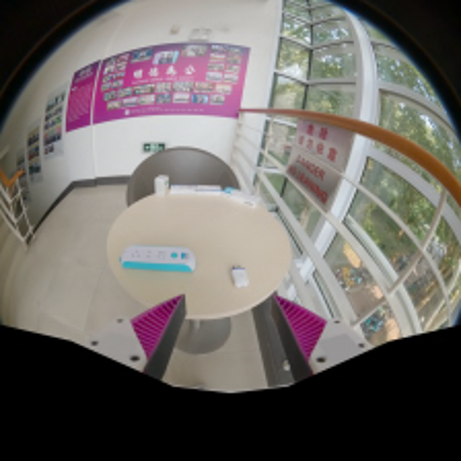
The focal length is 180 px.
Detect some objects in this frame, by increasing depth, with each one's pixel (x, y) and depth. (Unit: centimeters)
- white blue power strip: [157, 258]; 39.9 cm
- white box: [239, 276]; 41.3 cm
- white box: [161, 184]; 67.6 cm
- white box: [184, 190]; 73.5 cm
- white box: [233, 194]; 74.7 cm
- white box: [204, 190]; 75.6 cm
- gray chair: [186, 165]; 126.6 cm
- green exit sign: [149, 147]; 218.3 cm

